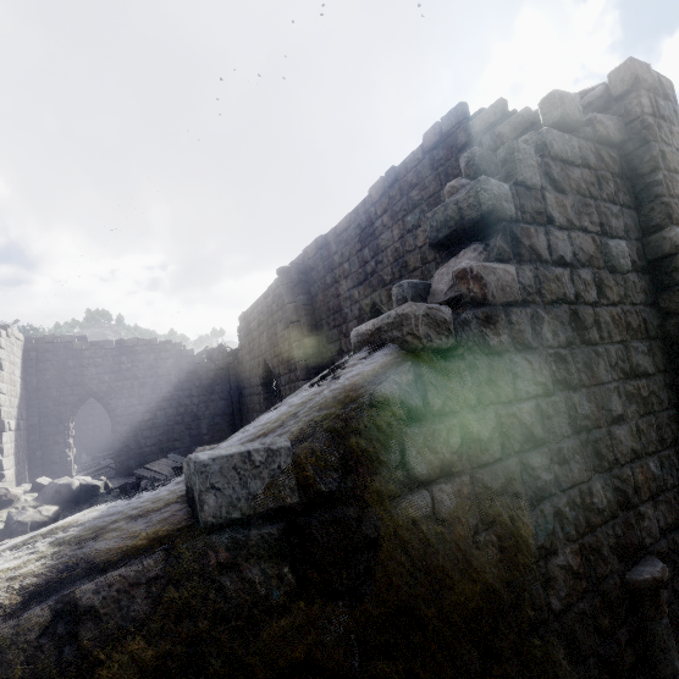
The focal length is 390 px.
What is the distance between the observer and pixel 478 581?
2.56 m

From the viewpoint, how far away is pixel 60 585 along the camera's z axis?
166 cm

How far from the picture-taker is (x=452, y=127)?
774 centimetres

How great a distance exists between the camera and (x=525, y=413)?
325cm

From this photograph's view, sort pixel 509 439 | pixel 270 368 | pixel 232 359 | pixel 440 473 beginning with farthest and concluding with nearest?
pixel 232 359
pixel 270 368
pixel 509 439
pixel 440 473

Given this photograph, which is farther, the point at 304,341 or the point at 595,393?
the point at 304,341

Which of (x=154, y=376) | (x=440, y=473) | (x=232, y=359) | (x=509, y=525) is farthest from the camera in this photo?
(x=232, y=359)

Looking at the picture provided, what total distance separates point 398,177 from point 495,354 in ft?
23.1

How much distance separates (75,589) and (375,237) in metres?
9.40

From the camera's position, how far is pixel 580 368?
379cm

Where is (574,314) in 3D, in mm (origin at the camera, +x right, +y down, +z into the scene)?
(2360, -241, 3915)

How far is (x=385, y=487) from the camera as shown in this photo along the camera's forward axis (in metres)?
2.39

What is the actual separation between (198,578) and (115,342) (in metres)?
20.3

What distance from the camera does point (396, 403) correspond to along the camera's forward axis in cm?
258

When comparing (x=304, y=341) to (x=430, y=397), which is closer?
(x=430, y=397)

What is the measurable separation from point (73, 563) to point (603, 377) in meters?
4.56

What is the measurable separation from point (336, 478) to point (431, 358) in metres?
1.14

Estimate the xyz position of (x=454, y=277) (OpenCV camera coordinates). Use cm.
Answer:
(100, -52, 340)

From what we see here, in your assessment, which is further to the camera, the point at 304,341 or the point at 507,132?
the point at 304,341

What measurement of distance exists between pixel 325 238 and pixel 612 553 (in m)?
10.4

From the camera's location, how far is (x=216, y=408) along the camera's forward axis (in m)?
21.0

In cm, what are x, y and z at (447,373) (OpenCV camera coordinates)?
(80, 26, 287)

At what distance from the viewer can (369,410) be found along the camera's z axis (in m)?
2.47
